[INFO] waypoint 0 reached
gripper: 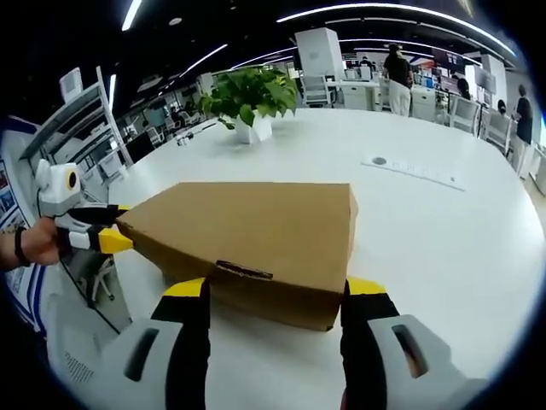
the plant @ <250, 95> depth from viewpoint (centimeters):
50
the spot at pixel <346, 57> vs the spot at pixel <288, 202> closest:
spot at pixel <288, 202>
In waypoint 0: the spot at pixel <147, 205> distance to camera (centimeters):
22
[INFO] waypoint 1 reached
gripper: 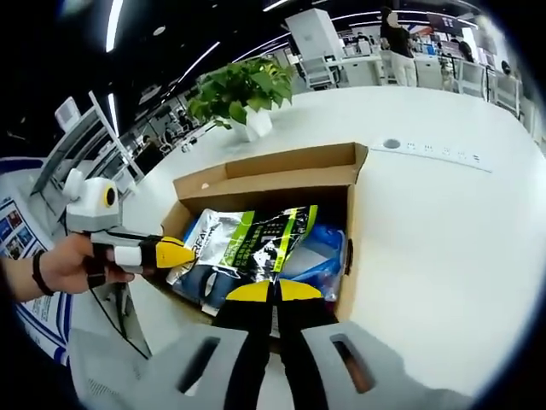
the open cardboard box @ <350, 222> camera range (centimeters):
14
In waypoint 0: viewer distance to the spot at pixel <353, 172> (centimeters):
38
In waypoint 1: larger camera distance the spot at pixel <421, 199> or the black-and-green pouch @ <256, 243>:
spot at pixel <421, 199>
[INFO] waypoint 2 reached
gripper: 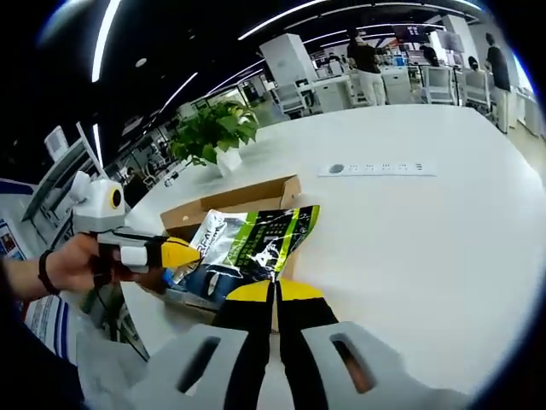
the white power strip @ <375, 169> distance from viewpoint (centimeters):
37
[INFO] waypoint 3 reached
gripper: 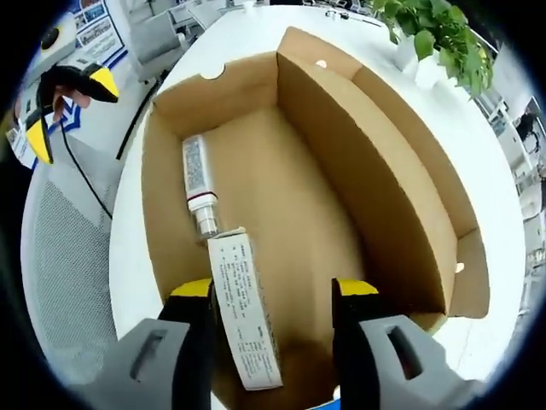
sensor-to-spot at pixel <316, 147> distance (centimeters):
18
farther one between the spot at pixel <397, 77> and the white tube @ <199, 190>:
spot at pixel <397, 77>
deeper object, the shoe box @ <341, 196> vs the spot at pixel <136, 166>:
spot at pixel <136, 166>
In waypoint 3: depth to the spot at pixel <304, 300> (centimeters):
15
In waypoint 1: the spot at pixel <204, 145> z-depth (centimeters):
91
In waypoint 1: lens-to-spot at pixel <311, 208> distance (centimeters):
18
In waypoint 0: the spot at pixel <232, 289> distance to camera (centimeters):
11
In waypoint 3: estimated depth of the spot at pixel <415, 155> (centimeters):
18
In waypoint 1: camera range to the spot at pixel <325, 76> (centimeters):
238
